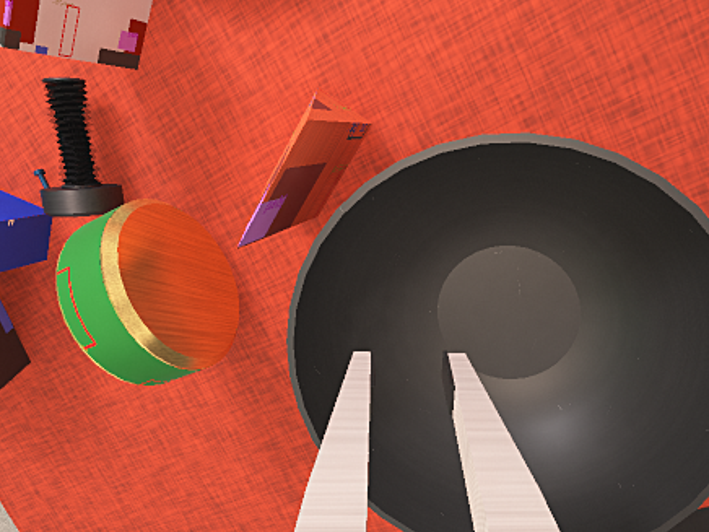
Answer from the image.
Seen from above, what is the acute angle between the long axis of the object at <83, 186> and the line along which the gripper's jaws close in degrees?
about 87 deg
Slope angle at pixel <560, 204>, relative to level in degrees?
about 46 deg
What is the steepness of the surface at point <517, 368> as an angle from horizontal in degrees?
about 0 deg
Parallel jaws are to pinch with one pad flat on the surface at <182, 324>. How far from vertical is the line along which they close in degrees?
about 90 deg
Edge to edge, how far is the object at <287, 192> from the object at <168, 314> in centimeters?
about 4.1 centimetres
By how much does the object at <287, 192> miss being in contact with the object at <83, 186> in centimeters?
about 8.0 centimetres
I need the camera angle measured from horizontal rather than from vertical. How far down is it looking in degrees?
about 68 deg
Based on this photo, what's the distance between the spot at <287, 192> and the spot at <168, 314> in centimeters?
about 8.0 centimetres
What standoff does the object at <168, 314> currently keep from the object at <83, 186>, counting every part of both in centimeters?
about 1.1 centimetres
